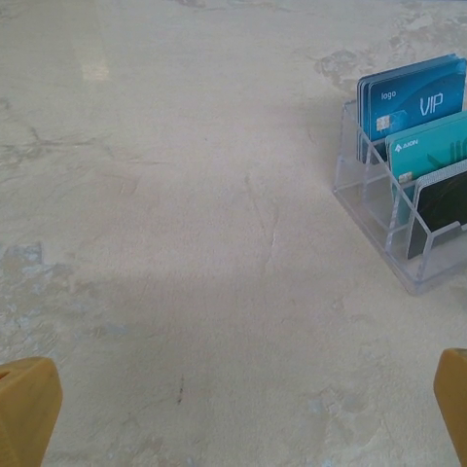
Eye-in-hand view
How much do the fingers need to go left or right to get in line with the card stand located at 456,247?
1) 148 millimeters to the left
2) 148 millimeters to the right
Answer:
2
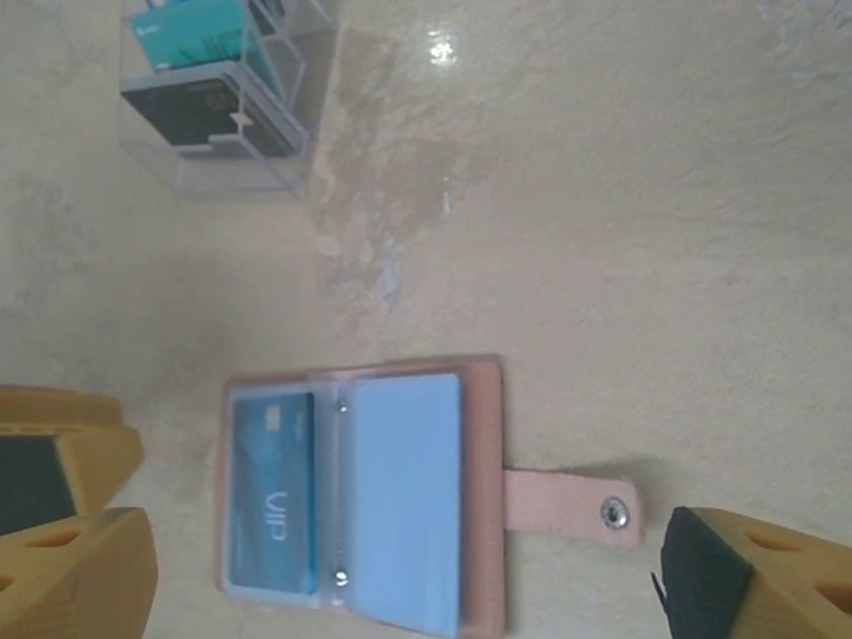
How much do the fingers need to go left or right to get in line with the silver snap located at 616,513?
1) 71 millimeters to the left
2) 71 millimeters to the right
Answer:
2
